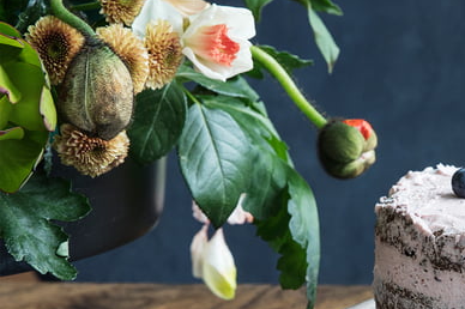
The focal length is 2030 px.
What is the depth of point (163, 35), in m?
0.81
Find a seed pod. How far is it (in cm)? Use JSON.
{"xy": [97, 92], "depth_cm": 76.3}
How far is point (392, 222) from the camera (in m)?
0.89
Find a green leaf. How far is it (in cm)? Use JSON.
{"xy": [294, 235], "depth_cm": 89.4}
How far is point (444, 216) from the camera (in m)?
0.88
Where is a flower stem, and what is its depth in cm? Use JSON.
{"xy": [288, 86], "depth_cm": 87.1}
